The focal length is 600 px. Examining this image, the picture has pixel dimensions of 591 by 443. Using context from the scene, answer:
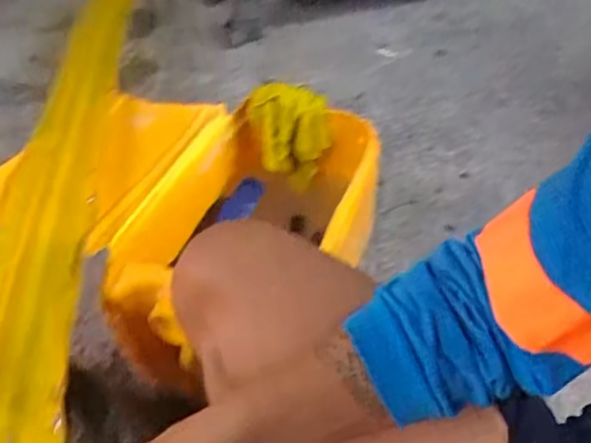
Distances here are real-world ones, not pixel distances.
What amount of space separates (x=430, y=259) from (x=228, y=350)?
6.40 inches

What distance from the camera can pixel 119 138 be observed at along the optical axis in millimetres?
906

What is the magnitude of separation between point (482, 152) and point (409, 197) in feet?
0.702

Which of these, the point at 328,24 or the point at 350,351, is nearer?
the point at 350,351

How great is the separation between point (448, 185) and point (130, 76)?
0.678 meters

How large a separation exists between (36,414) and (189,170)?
1.300 ft

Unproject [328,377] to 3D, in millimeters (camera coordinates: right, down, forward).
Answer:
(20, 95, 363)

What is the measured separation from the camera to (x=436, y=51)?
1.381m

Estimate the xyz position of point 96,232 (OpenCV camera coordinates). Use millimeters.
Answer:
(-261, 15, 784)

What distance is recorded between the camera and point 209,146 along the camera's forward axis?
847 millimetres

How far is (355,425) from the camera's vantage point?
37.6 centimetres

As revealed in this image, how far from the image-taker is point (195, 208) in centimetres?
91.1

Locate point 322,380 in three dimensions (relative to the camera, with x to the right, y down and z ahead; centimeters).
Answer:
(1.6, 9.6, 36.2)

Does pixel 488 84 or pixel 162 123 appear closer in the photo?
pixel 162 123

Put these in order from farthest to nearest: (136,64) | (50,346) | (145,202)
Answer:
1. (136,64)
2. (145,202)
3. (50,346)

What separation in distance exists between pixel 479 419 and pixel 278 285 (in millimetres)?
177

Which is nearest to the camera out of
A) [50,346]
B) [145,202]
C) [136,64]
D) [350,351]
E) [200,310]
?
[350,351]

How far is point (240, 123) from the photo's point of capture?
872 mm

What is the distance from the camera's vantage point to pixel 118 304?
0.669 m

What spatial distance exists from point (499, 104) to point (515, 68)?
12.0 centimetres

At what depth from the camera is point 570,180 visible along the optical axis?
12.94 inches

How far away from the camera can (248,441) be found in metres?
0.340
